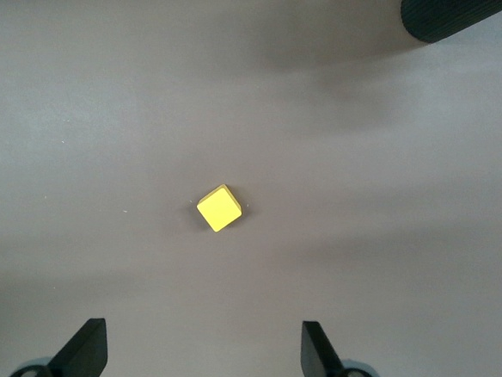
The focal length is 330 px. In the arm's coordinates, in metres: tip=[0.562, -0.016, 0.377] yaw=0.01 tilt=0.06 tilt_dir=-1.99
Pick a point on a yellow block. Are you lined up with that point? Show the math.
Yellow block: at (218, 207)
Where the gripper would land: (224, 211)
Error right in the picture ≈ -0.009 m
Error up in the picture ≈ 0.007 m
Picture right, in the arm's axes = (cos(yaw), sin(yaw)) = (cos(0.01), sin(0.01)) = (1.000, 0.010)
Picture up, in the arm's axes = (-sin(yaw), cos(yaw)) = (-0.010, 1.000)
Move = error right * picture right + error up * picture up = -0.009 * (1.000, 0.010) + 0.007 * (-0.010, 1.000) = (-0.009, 0.007) m
Target = tip + move = (0.562, -0.016) + (-0.009, 0.007) = (0.553, -0.009) m
Distance to move = sqrt((-0.009)^2 + 0.007^2) = 0.011 m
Lined up (within 0.02 m)? 0.011 < 0.02, so yes
